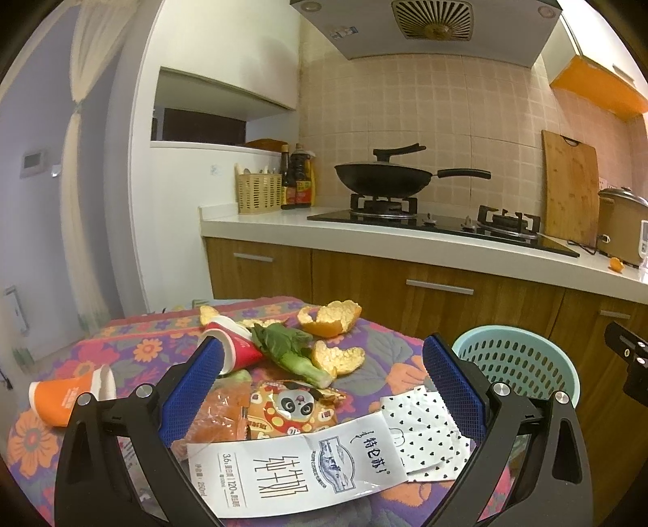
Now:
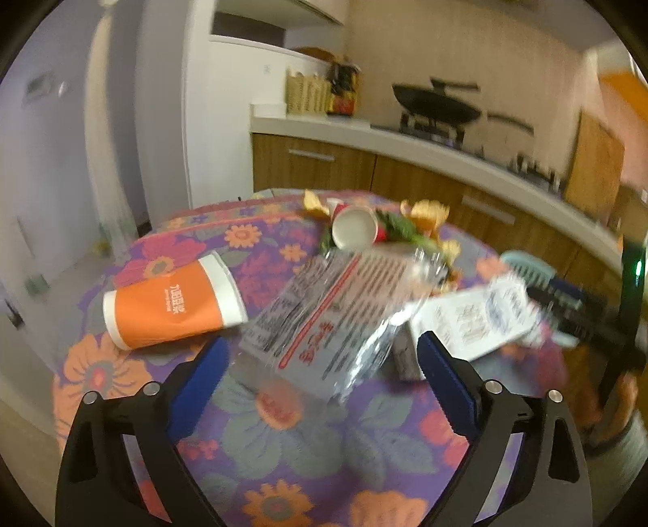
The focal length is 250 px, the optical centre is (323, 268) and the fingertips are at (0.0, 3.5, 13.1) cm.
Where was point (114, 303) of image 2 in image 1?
[35, 390]
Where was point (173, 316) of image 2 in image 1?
[64, 410]
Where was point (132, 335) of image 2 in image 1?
[44, 416]
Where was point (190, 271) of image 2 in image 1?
[87, 379]
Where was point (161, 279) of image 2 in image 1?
[72, 380]
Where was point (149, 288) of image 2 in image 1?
[60, 386]
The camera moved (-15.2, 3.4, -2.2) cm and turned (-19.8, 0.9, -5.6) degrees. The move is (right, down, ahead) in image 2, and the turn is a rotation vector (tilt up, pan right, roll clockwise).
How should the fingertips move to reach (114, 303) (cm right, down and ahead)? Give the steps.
Same point in image 1: (35, 390)
Lens distortion: too large to triangulate
Estimated depth ≈ 13.8 cm
Right of the camera ≈ -15.9 cm
Down from the camera ≈ 2.6 cm
From the fingertips = (right, down, depth) - fingertips = (-15.9, 2.6, 13.8) - (0.0, 3.5, 13.1) = (-15.9, -0.9, 0.7) cm
Between the fingers? no
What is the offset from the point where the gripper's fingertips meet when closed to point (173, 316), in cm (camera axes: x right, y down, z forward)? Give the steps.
Same point in image 1: (64, 410)
Lens distortion: too large to triangulate
Estimated depth ≈ 15.7 cm
Right of the camera ≈ -11.0 cm
Down from the camera ≈ 3.5 cm
From the fingertips = (right, down, depth) - fingertips = (-11.0, 3.5, 15.7) - (0.0, 3.5, 13.1) = (-11.0, 0.0, 2.6) cm
Between the fingers? no
